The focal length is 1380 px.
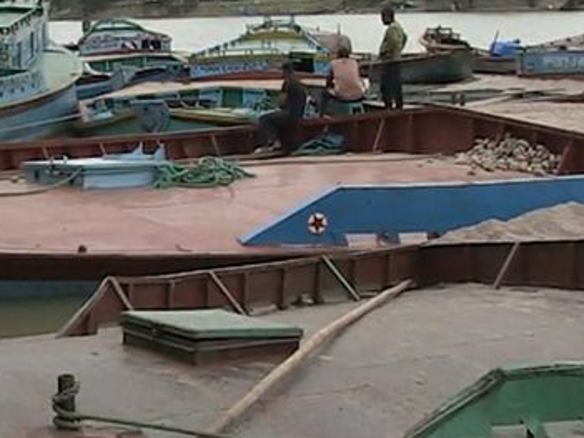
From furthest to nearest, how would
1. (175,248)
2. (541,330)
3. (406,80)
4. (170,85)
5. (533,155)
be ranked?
(406,80), (170,85), (533,155), (175,248), (541,330)

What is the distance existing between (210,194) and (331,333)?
5.38 metres

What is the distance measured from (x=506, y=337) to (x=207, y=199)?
5.06 meters

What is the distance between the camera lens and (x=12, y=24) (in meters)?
23.0

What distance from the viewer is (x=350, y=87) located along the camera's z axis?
1662 centimetres

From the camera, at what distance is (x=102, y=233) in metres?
11.5

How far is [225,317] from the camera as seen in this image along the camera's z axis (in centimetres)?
768

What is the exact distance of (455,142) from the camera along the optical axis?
621 inches

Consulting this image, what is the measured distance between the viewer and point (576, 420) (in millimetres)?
7352

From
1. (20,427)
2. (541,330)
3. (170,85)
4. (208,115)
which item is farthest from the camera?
(170,85)

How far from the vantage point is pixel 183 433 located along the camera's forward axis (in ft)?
20.4

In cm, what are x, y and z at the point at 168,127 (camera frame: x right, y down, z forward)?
(-185, -138, 2061)

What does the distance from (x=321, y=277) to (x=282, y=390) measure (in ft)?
8.88

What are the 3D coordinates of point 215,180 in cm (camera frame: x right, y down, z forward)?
(-75, -37, 1343)

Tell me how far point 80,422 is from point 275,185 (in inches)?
294

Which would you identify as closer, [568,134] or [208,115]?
[568,134]

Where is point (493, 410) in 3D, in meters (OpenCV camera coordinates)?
(1.00, 0.95, 7.04)

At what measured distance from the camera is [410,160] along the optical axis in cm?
1497

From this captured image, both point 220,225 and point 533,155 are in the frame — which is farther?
point 533,155

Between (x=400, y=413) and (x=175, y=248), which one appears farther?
(x=175, y=248)

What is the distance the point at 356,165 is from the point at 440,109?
1721 millimetres

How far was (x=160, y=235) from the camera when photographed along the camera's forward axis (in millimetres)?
11406

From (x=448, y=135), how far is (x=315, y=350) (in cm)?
864
